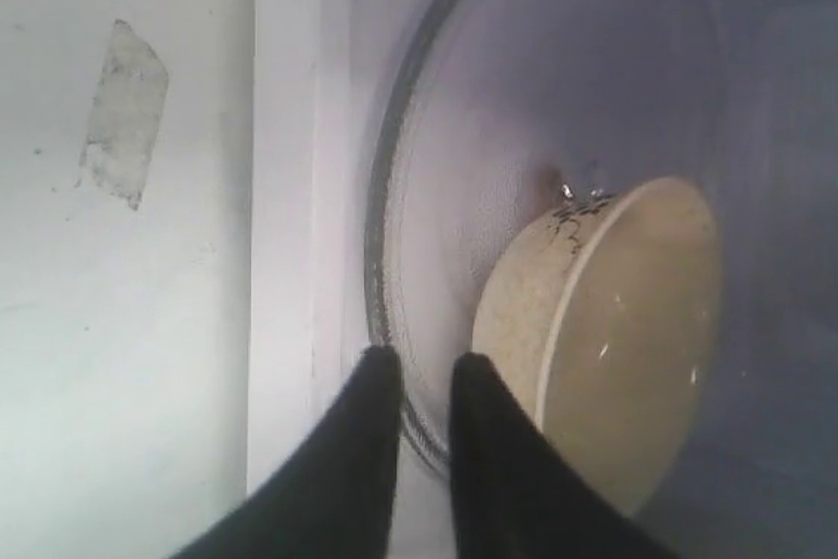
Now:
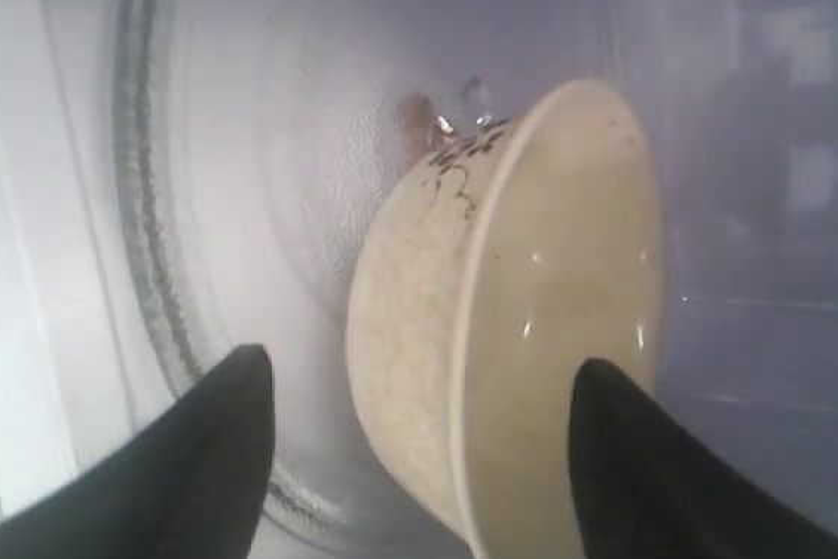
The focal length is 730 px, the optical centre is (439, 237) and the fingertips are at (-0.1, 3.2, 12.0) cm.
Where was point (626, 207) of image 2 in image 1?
[695, 276]
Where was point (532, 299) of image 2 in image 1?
[611, 329]
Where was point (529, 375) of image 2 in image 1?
[599, 384]
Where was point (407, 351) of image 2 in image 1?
[519, 329]
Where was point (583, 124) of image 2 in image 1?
[669, 208]
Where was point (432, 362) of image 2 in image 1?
[534, 339]
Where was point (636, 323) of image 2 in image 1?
[692, 366]
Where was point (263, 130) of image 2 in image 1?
[447, 172]
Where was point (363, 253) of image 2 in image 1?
[496, 266]
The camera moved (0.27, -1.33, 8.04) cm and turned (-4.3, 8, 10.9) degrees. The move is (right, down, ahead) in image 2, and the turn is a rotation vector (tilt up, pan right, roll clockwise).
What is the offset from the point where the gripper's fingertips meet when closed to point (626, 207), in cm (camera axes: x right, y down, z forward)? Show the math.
In image 1: (695, 276)
Lens distortion: small
Without the rotation = (695, 276) rotated by (4.3, -8, -10.9) degrees = (583, 183)
Disparity in x = 583 − 626 = -43 px
Pixels from centre = 583 − 439 = 144 px
Depth = (focal length × move right − pixels from centre × move ahead) / disparity = (730 × 0.27 − 144 × 8.04) / (-43) = (197.1 − 1157.76) / (-43) = -960.66 / (-43) = 22.3 cm
Right of the camera = (x − centre x) × depth / focal length = (626 − 439) × 22.3 / 730 = 5.7 cm
Down from the camera = (y − centre y) × depth / focal length = (207 − 237) × 22.3 / 730 = -0.9 cm
From the fingertips = (right, down, depth) − fingertips = (5.7, -0.9, 22.3) − (-0.1, 3.2, 12.0) = (5.8, -4.1, 10.3) cm
Is that point where the fingertips would close? no
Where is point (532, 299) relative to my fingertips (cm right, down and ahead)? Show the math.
In image 1: (611, 329)
Lens distortion: small
Without the rotation = (611, 329) rotated by (4.3, -8, -10.9) degrees = (515, 249)
Disparity in y = 249 − 299 = -50 px
Pixels from centre = 249 − 237 = 12 px
Depth = (focal length × move down − pixels from centre × move ahead) / disparity = (730 × (-1.33) − 12 × 8.04) / (-50) = (-970.9 − 96.48) / (-50) = -1067.38 / (-50) = 21.3 cm
Right of the camera = (x − centre x) × depth / focal length = (532 − 439) × 21.3 / 730 = 2.7 cm
Down from the camera = (y − centre y) × depth / focal length = (299 − 237) × 21.3 / 730 = 1.8 cm
From the fingertips = (right, down, depth) − fingertips = (2.7, 1.8, 21.3) − (-0.1, 3.2, 12.0) = (2.8, -1.4, 9.3) cm
Is that point where the fingertips would close? no
